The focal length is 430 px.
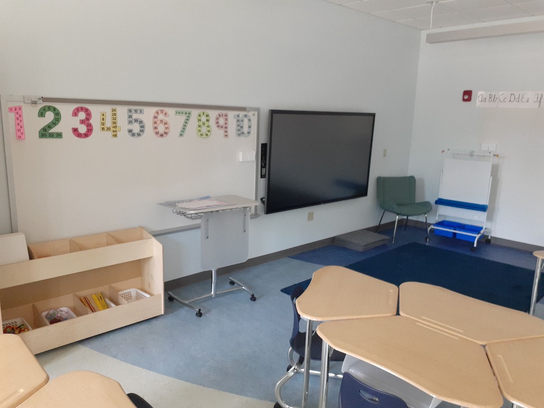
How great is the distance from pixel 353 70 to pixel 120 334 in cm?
403

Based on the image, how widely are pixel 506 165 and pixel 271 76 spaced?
3.62 metres

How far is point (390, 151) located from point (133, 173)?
4.06 metres

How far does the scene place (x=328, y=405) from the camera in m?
2.51

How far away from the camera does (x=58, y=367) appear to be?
275 cm

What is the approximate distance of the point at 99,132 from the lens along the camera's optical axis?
3.27m

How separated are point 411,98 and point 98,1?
15.7 ft

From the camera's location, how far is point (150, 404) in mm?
2467

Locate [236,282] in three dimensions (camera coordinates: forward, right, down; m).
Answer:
(4.12, -0.34, 0.76)

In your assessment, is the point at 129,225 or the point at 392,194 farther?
the point at 392,194

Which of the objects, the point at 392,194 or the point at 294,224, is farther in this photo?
the point at 392,194

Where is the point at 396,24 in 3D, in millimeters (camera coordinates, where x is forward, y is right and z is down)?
(5828, 1700, -2456)

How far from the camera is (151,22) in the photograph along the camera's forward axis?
3424mm

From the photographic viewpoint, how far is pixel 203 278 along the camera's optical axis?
14.0 feet

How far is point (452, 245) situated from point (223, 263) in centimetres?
361

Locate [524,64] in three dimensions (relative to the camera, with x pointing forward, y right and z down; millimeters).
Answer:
(5543, 3286, -1814)

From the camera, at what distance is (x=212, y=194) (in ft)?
13.6

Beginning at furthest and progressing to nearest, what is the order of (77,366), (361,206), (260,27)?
(361,206), (260,27), (77,366)

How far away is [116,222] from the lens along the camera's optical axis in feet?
11.4

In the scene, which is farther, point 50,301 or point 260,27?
point 260,27

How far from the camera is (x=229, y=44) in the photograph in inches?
156

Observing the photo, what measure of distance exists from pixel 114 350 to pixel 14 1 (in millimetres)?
2416

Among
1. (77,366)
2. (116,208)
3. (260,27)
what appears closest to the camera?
(77,366)
